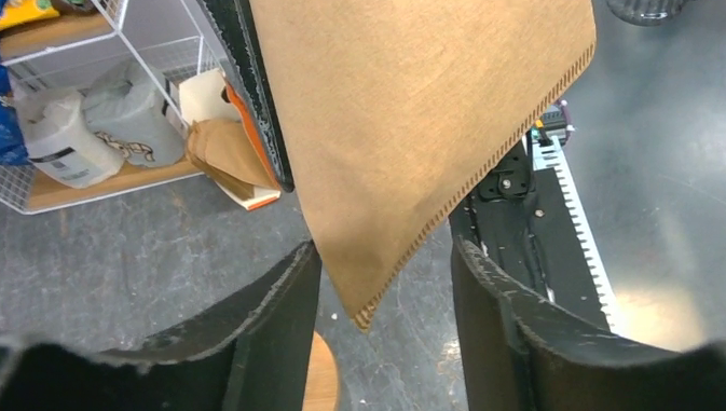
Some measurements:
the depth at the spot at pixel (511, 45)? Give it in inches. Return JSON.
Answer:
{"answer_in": 4.2}
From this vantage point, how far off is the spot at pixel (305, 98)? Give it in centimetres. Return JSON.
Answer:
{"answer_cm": 11.2}
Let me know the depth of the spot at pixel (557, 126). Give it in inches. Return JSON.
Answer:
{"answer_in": 23.8}
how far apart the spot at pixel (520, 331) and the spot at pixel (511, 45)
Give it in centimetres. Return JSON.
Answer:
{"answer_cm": 6.7}
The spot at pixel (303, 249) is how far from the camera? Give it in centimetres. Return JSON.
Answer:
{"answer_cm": 13.5}
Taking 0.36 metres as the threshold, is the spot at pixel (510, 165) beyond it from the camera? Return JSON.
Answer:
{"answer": true}
